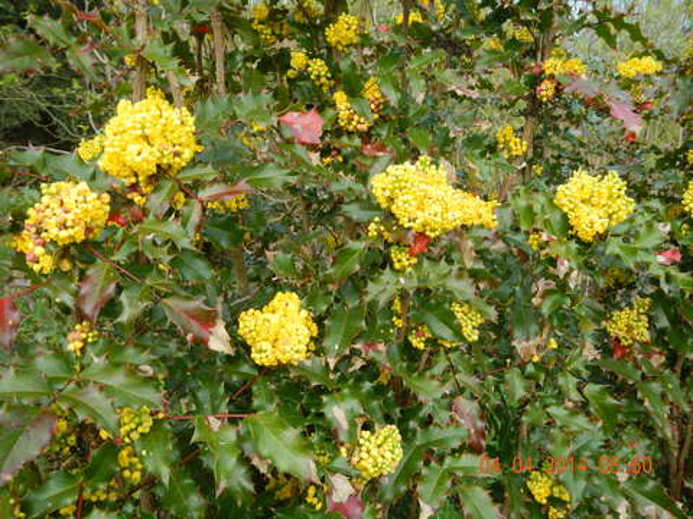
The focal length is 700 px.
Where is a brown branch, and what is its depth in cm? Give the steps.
Position in the image: (208, 415)
Endpoints: (159, 418), (251, 414)
Size in the image = √((251 - 159)² + (418 - 414)²) = 92 px
Physical size ≈ 6.7 cm
Distance = focal length · physical size / size in the image = 700 · 6.7 / 92 = 51.0 cm
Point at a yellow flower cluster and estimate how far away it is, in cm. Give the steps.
Position in the image: (429, 199)
Endpoints: (371, 180), (495, 222)
Size in the image = √((495 - 371)² + (222 - 180)²) = 131 px
Physical size ≈ 9.5 cm
Distance = focal length · physical size / size in the image = 700 · 9.5 / 131 = 50.8 cm
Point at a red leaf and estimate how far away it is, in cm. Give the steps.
Position in the image: (199, 322)
Endpoints: (165, 299), (233, 349)
Size in the image = √((233 - 165)² + (349 - 299)²) = 84 px
Physical size ≈ 5.9 cm
Distance = focal length · physical size / size in the image = 700 · 5.9 / 84 = 49.2 cm
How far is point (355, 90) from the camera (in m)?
0.643
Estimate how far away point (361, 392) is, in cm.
56.6
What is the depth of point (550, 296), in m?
0.602
